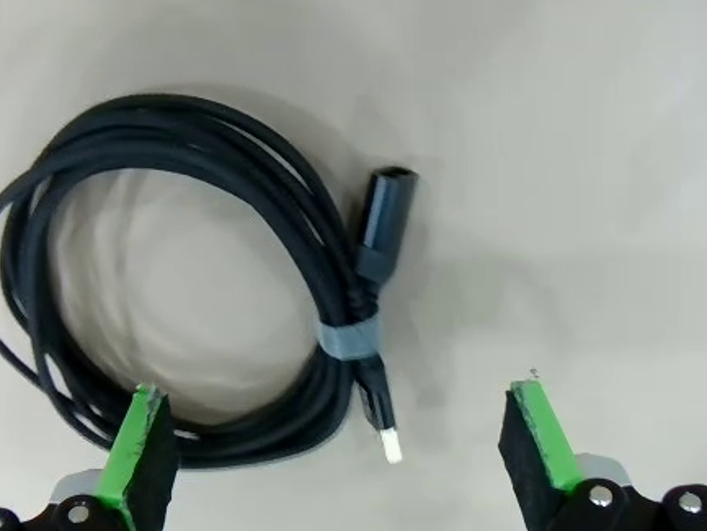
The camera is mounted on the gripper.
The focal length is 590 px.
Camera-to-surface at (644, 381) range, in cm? About 19 cm
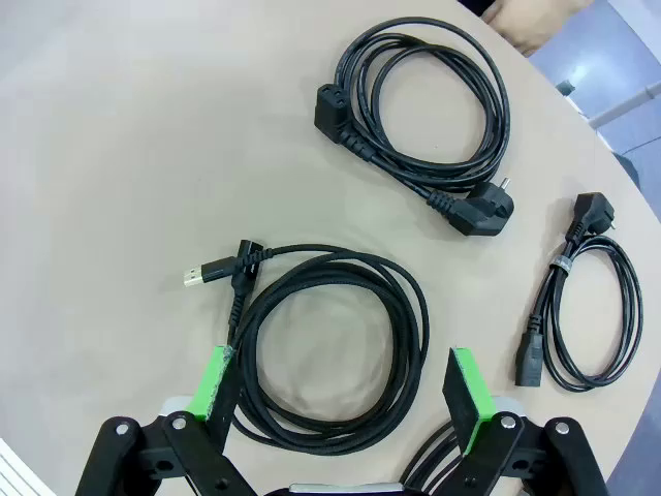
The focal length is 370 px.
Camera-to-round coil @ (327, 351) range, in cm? About 25 cm
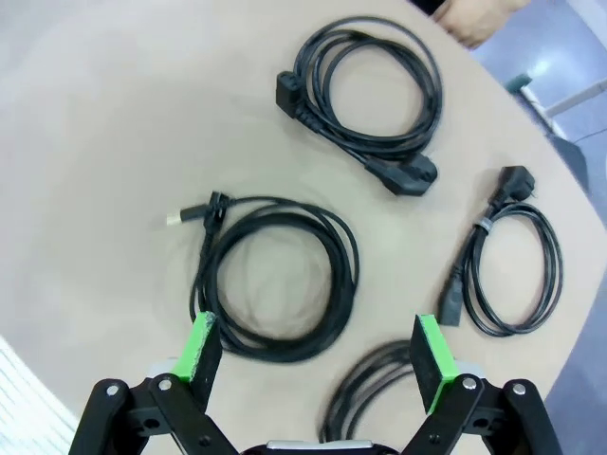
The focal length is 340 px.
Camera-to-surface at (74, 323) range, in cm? About 26 cm
